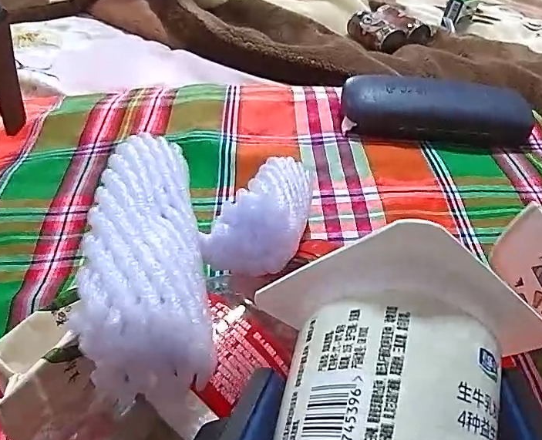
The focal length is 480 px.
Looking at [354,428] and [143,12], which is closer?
[354,428]

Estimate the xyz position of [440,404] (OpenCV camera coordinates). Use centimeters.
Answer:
(3.3, 3.7, 8.5)

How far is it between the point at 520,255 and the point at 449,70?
43.8cm

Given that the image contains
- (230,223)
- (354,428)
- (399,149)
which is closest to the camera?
(354,428)

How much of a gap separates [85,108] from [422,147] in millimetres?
256

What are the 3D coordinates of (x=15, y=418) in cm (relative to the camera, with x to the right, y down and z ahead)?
(-8.8, 6.0, 12.9)

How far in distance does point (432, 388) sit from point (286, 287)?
0.04m

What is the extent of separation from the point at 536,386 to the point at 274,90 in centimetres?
27.8

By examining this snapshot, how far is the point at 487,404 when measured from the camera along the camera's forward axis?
89 millimetres

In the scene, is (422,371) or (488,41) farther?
(488,41)

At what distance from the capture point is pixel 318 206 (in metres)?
0.26

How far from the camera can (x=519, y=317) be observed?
99mm

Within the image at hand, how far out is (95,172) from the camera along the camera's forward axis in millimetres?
289

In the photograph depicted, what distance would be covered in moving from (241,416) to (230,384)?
0.116 feet

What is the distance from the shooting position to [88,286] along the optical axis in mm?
108

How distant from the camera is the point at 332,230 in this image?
24.7cm

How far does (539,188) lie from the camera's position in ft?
0.90

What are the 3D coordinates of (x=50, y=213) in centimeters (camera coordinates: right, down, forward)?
(-13.3, -0.6, 26.2)

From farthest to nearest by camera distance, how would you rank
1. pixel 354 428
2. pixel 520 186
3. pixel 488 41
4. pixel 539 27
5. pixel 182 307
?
pixel 539 27
pixel 488 41
pixel 520 186
pixel 182 307
pixel 354 428

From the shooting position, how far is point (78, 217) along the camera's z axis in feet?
0.85

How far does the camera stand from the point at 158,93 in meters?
0.36

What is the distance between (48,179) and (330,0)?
0.60 m

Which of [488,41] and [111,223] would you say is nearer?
[111,223]
